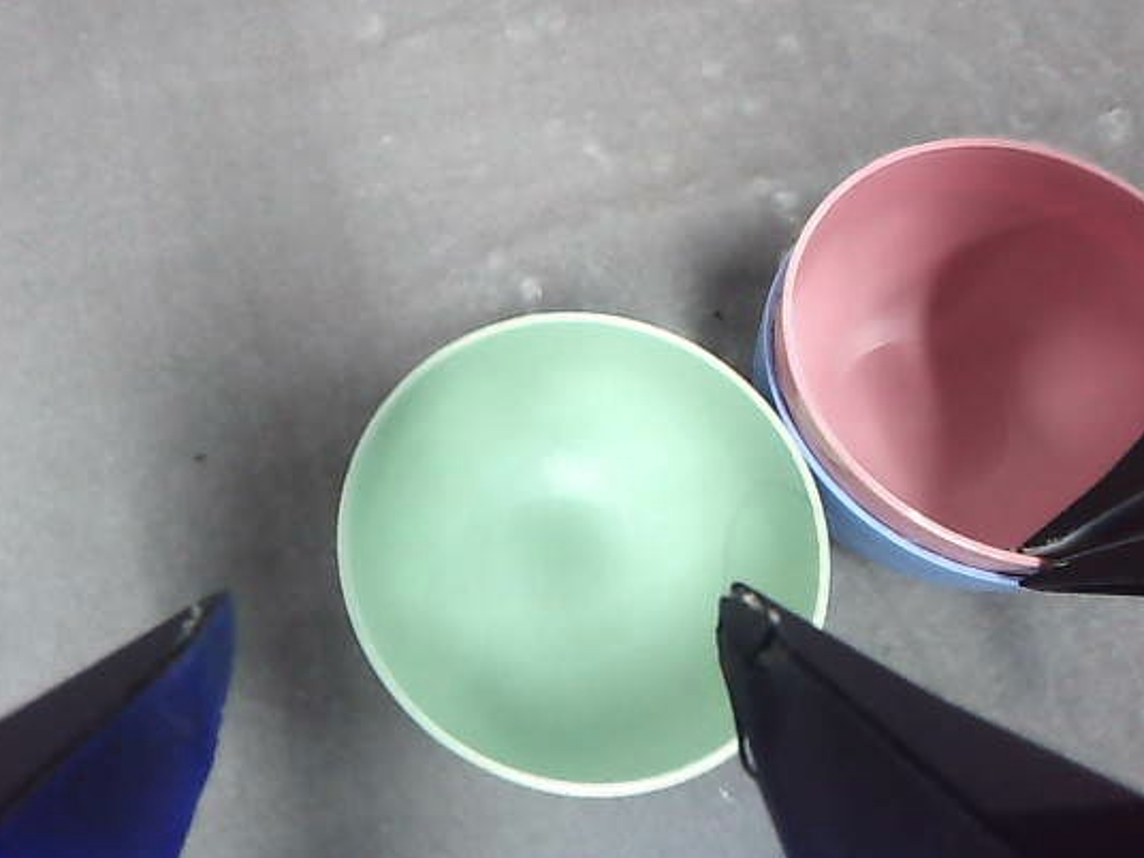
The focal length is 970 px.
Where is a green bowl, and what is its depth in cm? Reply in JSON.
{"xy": [581, 553], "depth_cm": 36.2}
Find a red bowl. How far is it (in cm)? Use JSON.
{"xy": [955, 348], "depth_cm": 39.3}
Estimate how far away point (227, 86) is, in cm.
45.5
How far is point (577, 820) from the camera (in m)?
0.338
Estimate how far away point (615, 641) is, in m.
0.342
